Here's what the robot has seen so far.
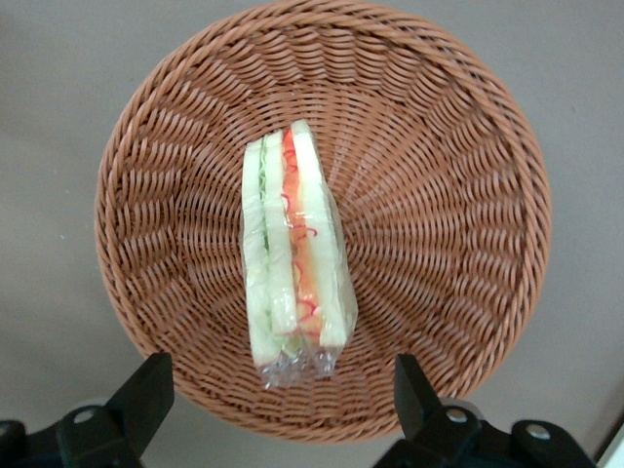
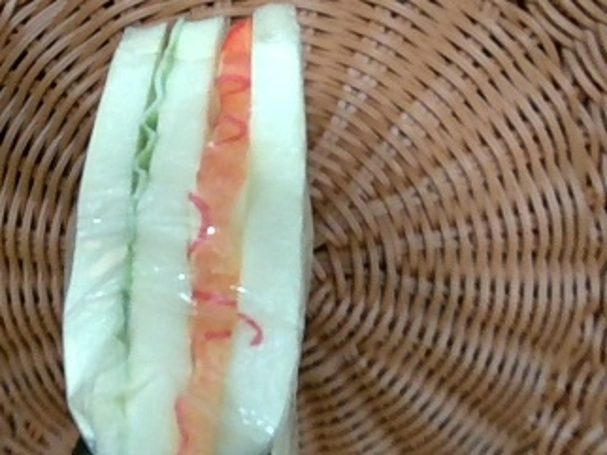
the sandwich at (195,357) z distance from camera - 140 millimetres.
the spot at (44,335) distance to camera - 245 millimetres.
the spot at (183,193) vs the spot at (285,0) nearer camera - The spot at (183,193).
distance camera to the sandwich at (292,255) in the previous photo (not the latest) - 194 millimetres.
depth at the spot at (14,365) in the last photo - 247 millimetres.
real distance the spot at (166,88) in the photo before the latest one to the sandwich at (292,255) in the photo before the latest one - 130 millimetres.
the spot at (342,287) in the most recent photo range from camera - 243 millimetres.
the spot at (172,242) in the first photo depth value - 291 millimetres.
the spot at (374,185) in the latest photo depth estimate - 235 millimetres.
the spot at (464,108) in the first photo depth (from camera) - 228 millimetres.
